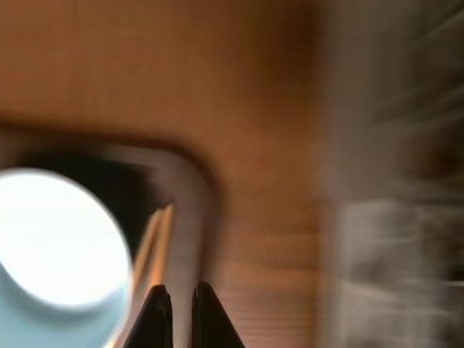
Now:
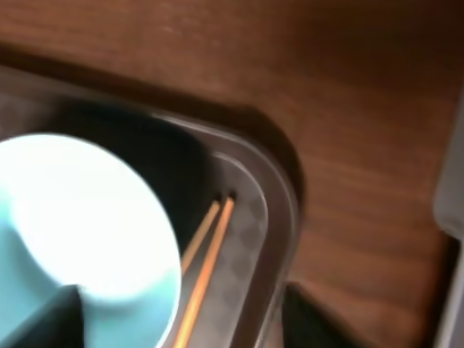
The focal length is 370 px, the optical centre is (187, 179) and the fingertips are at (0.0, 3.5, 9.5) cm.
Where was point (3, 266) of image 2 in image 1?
out of view
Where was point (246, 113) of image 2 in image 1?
[174, 139]
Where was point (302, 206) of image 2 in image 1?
[226, 204]
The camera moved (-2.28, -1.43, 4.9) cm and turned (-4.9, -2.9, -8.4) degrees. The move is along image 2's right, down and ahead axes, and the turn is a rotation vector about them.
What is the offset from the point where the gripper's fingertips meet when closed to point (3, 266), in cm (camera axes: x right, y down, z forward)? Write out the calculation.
Match in image 1: out of view, so can't triangulate
Depth by eye ≈ 19.1 cm
Right of the camera = (x − centre x) × depth ÷ focal length = (3 − 187) × 19.1 ÷ 370 = -9.5 cm
Down from the camera = (y − centre y) × depth ÷ focal length = (266 − 179) × 19.1 ÷ 370 = 4.5 cm
Offset = (right, down, depth) − fingertips = (-9.5, 4.5, 19.1) − (0.0, 3.5, 9.5) = (-9.5, 1.0, 9.6) cm
If I closed now, would that point be between the fingertips? no
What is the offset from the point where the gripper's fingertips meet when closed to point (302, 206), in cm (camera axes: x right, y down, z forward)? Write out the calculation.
Match in image 1: (226, 204)
Lens distortion: small
With the camera's turn undone = (226, 204) rotated by (4.9, 2.9, 8.4) degrees = (243, 179)
Parallax in x = 243 − 302 = -59 px
Pixels from centre = 243 − 187 = 56 px
Depth = (focal length × move right − pixels from centre × move ahead) ÷ parallax = (370 × (-2.28) − 56 × 4.9) ÷ (-59) = (-843.6 − 274.4) ÷ (-59) = -1118 ÷ (-59) = 18.9 cm
Right of the camera = (x − centre x) × depth ÷ focal length = (302 − 187) × 18.9 ÷ 370 = 5.9 cm
Down from the camera = (y − centre y) × depth ÷ focal length = (206 − 179) × 18.9 ÷ 370 = 1.4 cm
Offset = (right, down, depth) − fingertips = (5.9, 1.4, 18.9) − (0.0, 3.5, 9.5) = (5.9, -2.1, 9.4) cm
If I closed now, would that point be between the fingertips? no
